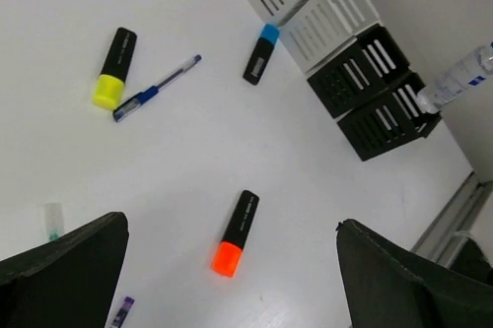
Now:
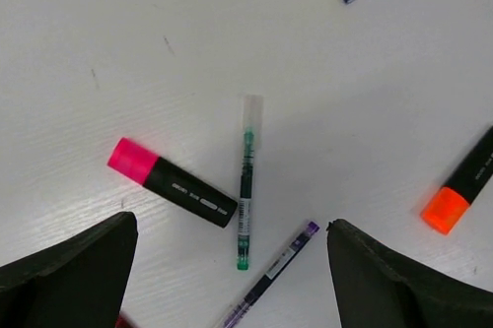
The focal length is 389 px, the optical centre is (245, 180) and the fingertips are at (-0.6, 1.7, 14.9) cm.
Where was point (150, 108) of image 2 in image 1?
out of view
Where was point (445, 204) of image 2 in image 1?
[225, 254]
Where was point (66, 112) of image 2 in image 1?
out of view
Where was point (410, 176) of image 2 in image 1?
[196, 240]
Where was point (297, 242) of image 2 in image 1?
[117, 319]
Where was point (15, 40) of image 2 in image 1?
out of view
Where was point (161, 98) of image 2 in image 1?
out of view
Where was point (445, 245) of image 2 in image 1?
[234, 286]
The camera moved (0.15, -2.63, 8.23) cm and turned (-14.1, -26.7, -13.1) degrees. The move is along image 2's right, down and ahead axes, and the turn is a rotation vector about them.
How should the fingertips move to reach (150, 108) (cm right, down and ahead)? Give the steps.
Match in image 1: out of view, so can't triangulate
Depth ≈ 31.1 cm
Right of the camera = (x - centre x) * depth / focal length = (150 - 245) * 31.1 / 389 = -7.6 cm
Down from the camera = (y - centre y) * depth / focal length = (108 - 180) * 31.1 / 389 = -5.8 cm
Offset = (right, down, depth) - fingertips = (-7.6, -5.8, 31.1) - (-0.6, 1.7, 14.9) = (-7.0, -7.5, 16.2) cm
Between the fingers? no
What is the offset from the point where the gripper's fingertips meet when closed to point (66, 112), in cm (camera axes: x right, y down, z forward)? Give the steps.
Match in image 1: out of view, so can't triangulate
Depth ≈ 30.5 cm
Right of the camera ≈ -14.2 cm
Down from the camera ≈ -5.4 cm
Offset = (right, down, depth) - fingertips = (-14.2, -5.4, 30.5) - (-0.6, 1.7, 14.9) = (-13.6, -7.1, 15.6) cm
Between the fingers? no
